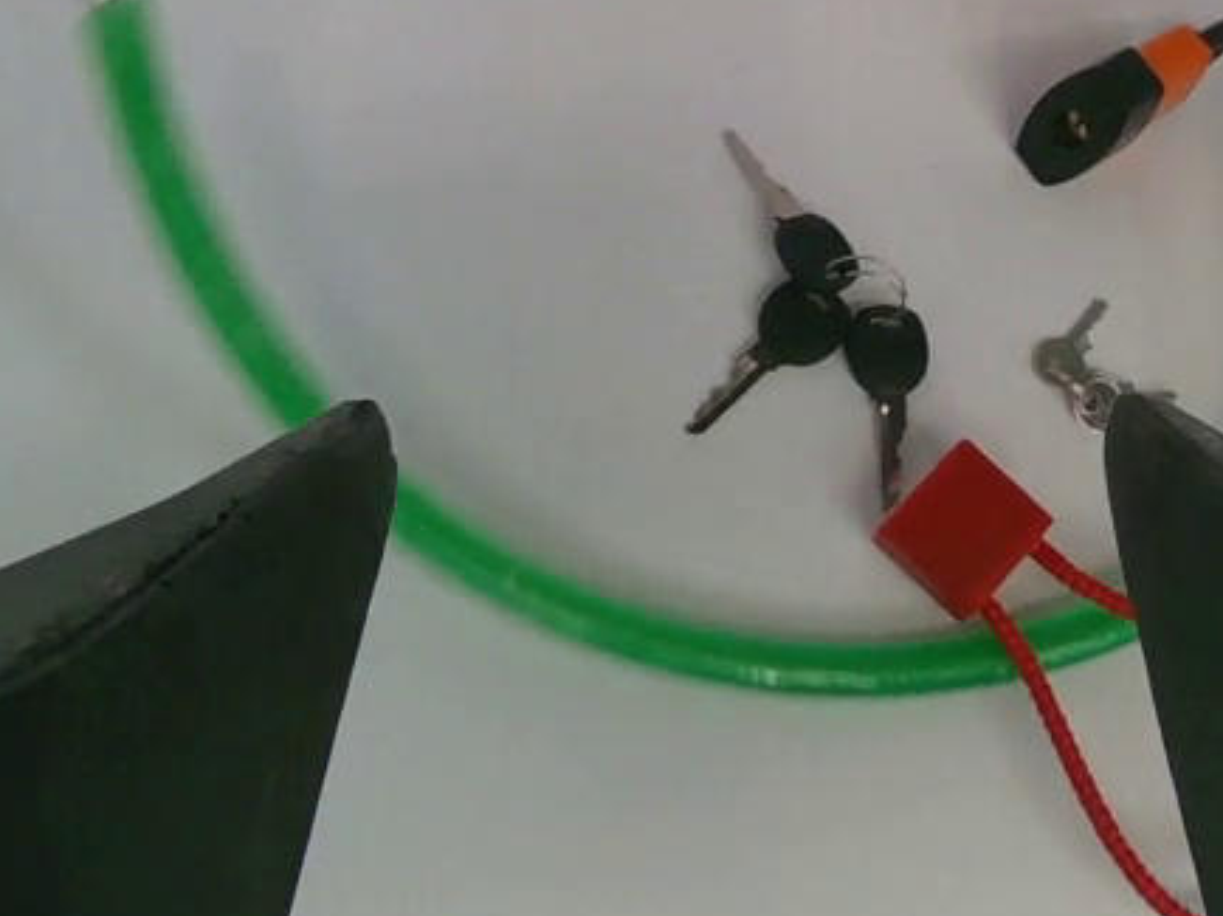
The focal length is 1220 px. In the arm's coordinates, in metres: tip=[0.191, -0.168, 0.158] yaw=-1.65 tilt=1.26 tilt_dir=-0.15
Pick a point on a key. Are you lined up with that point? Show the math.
Key: pixel (804, 317)
Spot straight below the gripper: (616, 586)
Offset right in the picture ≈ 0.045 m
Offset up in the picture ≈ 0.069 m
Picture right, in the arm's axes = (cos(yaw), sin(yaw)) = (cos(-1.65), sin(-1.65)) = (-0.079, -0.997)
Picture up, in the arm's axes = (-sin(yaw), cos(yaw)) = (0.997, -0.079)
Move = offset right · picture right + offset up · picture up = 0.045 · (-0.079, -0.997) + 0.069 · (0.997, -0.079) = (0.065, -0.050) m
Target = tip + move = (0.191, -0.168) + (0.065, -0.050) = (0.256, -0.218) m
Length of the move = √(0.065² + (-0.050)²) = 0.082 m
Lined up (within 0.02 m)? 0.082 ≥ 0.02, so no
